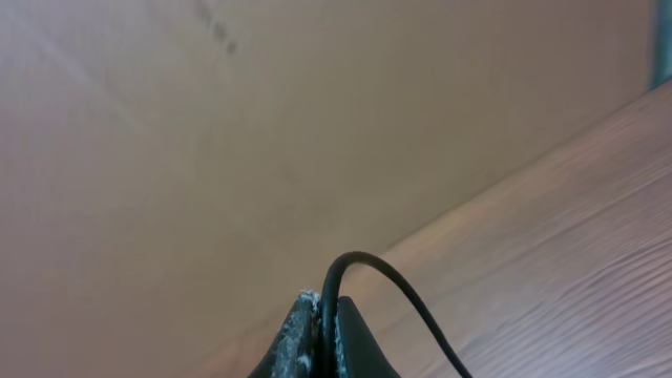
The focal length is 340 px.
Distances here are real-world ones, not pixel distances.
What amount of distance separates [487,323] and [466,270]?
0.101 m

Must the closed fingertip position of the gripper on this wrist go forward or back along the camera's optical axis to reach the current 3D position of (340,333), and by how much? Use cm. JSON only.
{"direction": "back", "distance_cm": 2.4}

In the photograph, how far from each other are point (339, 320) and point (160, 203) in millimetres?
597

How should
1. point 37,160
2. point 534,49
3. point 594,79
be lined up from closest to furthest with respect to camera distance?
1. point 37,160
2. point 534,49
3. point 594,79

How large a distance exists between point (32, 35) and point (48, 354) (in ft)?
2.257

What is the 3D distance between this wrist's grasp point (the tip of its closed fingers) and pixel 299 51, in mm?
470

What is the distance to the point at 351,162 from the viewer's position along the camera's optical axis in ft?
2.044

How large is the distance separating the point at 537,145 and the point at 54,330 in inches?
42.09

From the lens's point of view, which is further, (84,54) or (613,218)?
(613,218)

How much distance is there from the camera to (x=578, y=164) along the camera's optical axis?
2.050 ft

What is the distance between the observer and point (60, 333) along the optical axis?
0.714m

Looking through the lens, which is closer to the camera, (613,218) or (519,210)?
(613,218)

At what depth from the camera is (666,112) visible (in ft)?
1.957

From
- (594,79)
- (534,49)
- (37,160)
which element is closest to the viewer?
(37,160)

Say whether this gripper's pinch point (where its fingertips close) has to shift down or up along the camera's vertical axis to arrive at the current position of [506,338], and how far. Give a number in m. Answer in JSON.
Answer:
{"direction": "down", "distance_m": 0.194}

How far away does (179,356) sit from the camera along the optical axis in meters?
0.832

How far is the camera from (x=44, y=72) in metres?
0.448

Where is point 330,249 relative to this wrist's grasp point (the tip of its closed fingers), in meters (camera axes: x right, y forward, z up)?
(-0.006, 0.637, -0.098)

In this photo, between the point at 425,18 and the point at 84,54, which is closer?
the point at 84,54

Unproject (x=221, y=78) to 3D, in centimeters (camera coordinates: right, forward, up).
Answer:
(-16.4, 49.7, 16.0)

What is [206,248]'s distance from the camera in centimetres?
66.5

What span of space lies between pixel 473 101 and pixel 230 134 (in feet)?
1.390

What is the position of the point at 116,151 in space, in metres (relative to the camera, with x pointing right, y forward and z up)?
(-0.337, 0.525, 0.055)

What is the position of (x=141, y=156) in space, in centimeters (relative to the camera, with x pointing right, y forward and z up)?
(-30.4, 53.7, 4.8)

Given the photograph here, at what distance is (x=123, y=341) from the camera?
76.6 cm

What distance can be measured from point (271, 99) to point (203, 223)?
270mm

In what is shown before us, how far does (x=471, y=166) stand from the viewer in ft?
2.242
